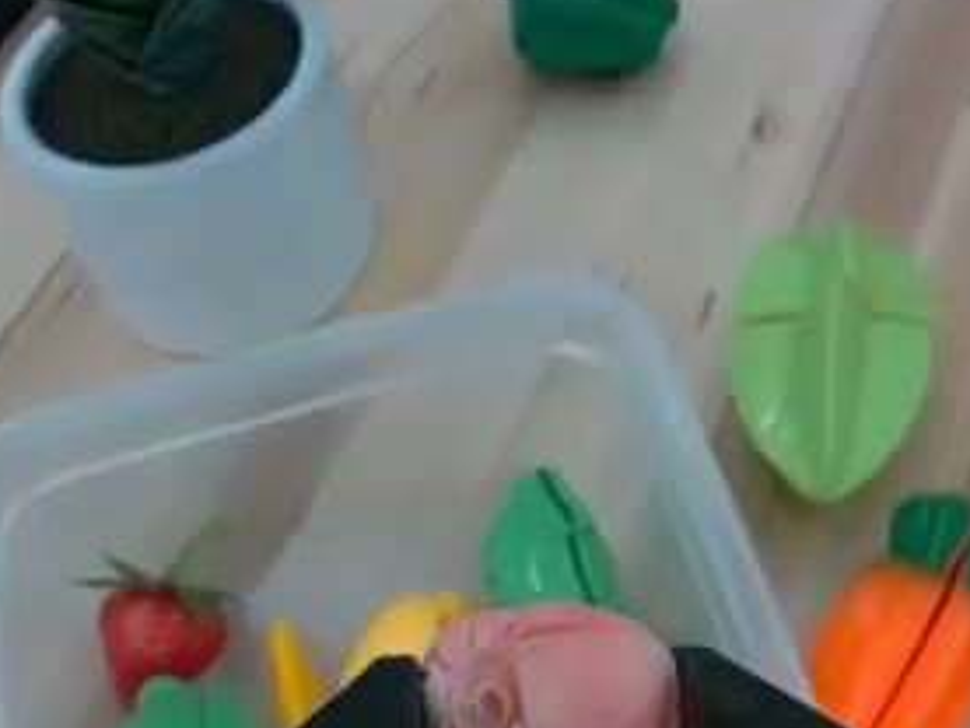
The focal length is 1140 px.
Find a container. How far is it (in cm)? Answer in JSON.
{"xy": [225, 232], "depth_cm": 31.2}
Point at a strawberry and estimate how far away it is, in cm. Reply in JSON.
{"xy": [162, 628], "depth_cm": 27.1}
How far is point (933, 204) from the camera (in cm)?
34.4
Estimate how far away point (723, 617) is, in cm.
22.6
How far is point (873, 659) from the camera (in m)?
0.24
